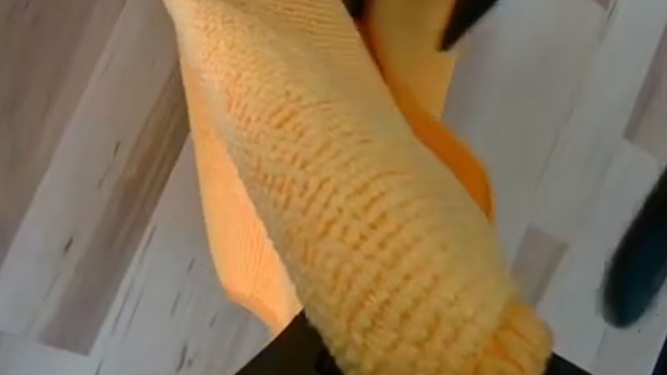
Seen from the camera, which is farther off, the point at <272, 370> or the point at <48, 128>? Answer in a sentence. -> It's the point at <48, 128>.
is the point at <348, 350> closer than 3 cm to the camera -> no
does the camera sit more than 20 cm from the point at <627, 160> -> yes
Is distance camera to the point at <148, 9> smaller than 40 cm? -> yes
Range to the point at <11, 330> (centimetres)? Tell me briefly. -> 21.1 cm, roughly.
Tell me how far into the scene the point at <78, 240> sits, measured from the camera. Use centimetres. Answer in a sentence. -> That's 21.6 cm.
Based on this photo, what's the distance between the point at <272, 370> and the point at <78, 240> (centimetres)? Tell me briefly. -> Around 18.1 cm, point to point.
